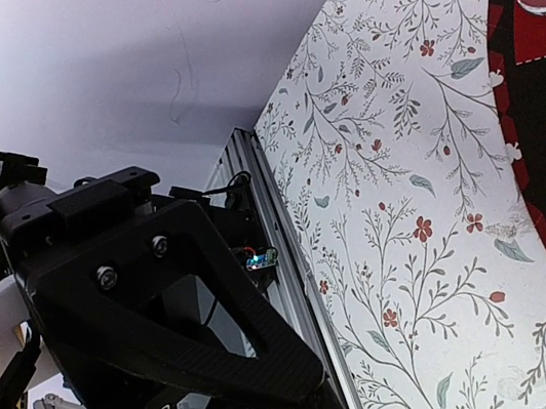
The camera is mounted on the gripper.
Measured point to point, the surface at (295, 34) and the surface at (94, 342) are 55.5 centimeters apart.
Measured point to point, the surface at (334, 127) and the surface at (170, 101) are 31.9 centimeters apart.
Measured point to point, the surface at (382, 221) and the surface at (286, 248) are 14.6 centimeters apart.
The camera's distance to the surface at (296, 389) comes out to 7.9 centimeters.
